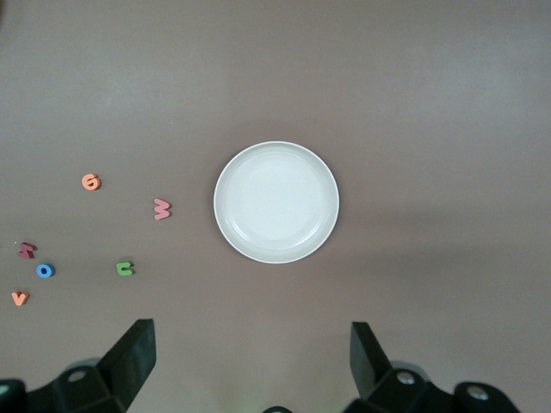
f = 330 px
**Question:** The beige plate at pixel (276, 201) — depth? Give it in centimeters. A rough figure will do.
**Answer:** 55 centimeters

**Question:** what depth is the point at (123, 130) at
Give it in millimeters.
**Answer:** 529 millimeters

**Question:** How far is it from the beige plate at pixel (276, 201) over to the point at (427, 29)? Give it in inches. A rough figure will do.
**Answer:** 14 inches

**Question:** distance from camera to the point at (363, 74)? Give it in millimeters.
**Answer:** 513 millimeters

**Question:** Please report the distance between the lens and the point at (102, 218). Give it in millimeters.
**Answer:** 559 millimeters

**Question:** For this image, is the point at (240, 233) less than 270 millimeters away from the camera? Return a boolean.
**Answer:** false

